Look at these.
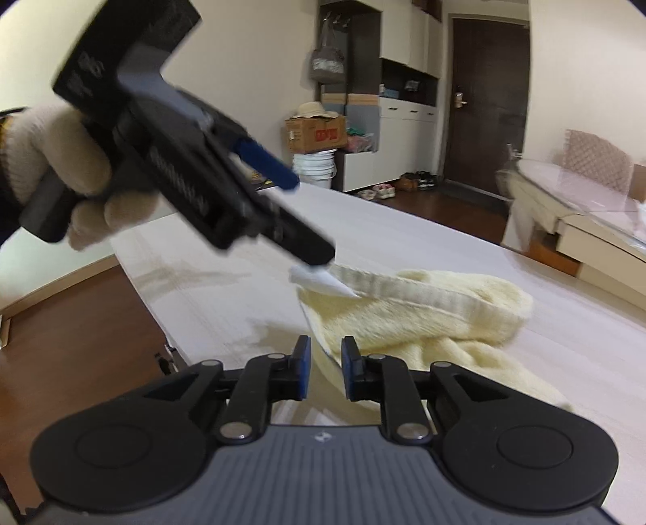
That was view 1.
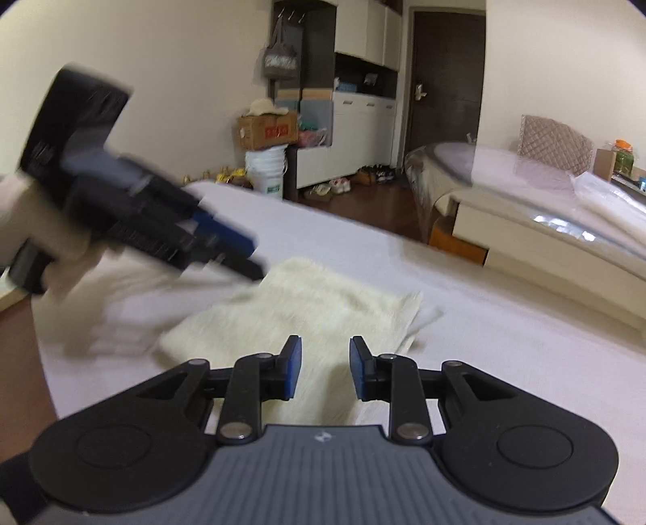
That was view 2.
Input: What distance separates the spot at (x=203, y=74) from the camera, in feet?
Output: 5
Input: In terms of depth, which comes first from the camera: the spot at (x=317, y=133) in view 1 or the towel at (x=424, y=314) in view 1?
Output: towel at (x=424, y=314) in view 1
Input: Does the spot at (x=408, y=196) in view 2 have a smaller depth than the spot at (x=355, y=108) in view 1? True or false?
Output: false
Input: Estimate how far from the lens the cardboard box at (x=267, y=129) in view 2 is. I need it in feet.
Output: 6
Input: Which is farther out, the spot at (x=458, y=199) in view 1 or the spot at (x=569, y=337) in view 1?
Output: spot at (x=458, y=199) in view 1
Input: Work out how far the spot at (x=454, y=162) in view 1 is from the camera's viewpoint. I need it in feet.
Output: 10
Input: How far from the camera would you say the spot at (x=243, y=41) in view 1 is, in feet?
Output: 5
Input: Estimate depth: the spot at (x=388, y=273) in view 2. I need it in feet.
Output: 1
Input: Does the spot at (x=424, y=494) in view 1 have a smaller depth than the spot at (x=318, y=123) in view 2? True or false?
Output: true
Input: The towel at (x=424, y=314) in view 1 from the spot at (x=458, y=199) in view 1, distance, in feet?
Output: 10
